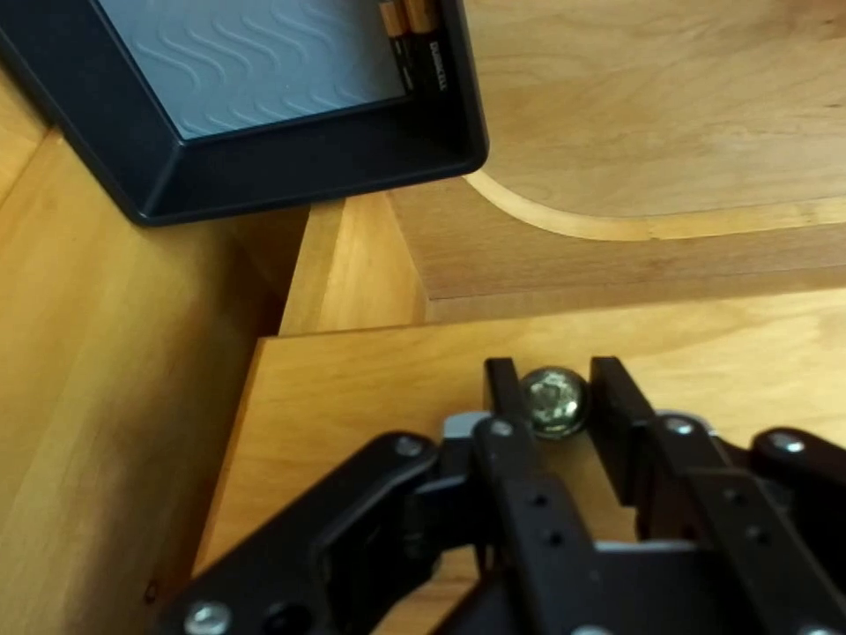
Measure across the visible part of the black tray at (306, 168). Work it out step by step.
True size ≈ 17.8 cm
Opposite edges: (41, 113), (483, 113)
Apparent size = 483 − 41 = 442 px
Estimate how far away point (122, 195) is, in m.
0.29
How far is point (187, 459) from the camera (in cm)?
33.0
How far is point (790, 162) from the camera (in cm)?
34.1
